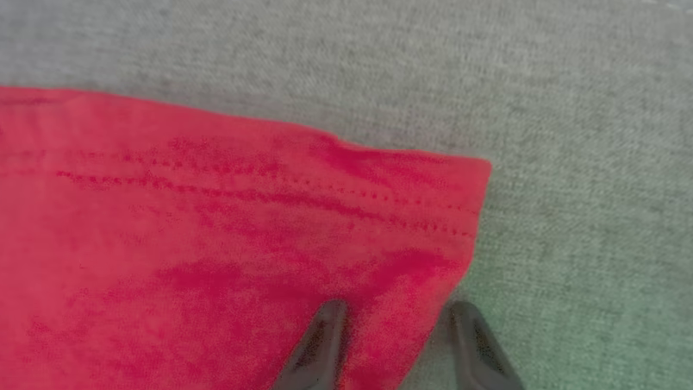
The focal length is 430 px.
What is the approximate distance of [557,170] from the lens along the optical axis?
11.5cm

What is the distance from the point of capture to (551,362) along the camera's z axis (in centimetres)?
9.7

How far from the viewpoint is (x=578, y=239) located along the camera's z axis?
0.11 meters

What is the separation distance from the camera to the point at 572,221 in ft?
0.38

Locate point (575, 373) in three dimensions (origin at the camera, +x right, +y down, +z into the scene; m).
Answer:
(0.055, 0.043, 0.095)

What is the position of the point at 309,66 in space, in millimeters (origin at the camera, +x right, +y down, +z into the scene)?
(-10, -36, 126)

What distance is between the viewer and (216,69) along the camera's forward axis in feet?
0.43

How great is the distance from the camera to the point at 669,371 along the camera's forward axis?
0.09 m

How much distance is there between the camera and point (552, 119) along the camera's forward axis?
0.350 feet

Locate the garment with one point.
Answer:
(101, 273)

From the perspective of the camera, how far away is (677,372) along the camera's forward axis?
0.09 metres
